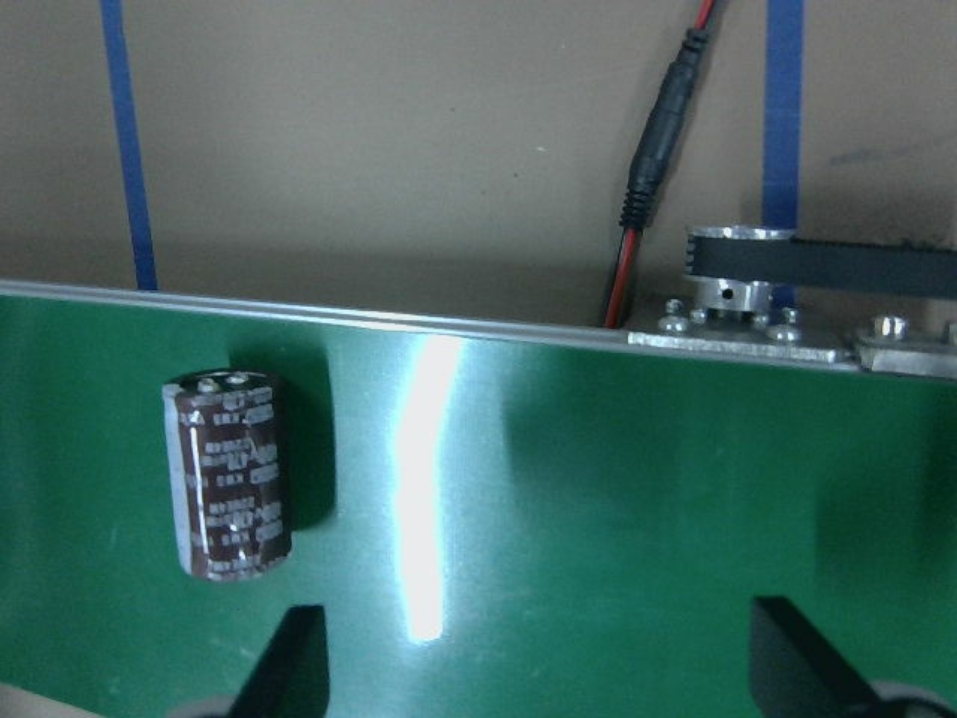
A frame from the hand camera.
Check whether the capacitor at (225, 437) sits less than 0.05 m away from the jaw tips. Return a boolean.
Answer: False
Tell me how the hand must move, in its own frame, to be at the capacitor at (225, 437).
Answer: Left 0.080 m; up 0.036 m; forward 0.026 m
